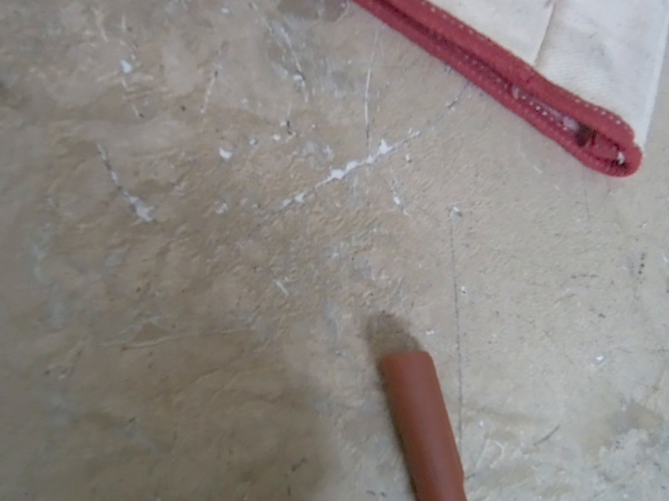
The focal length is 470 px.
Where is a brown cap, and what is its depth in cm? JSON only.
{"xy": [405, 368], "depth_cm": 11.1}
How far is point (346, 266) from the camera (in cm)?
12.0
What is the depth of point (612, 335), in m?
0.148
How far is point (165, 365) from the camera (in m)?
0.102
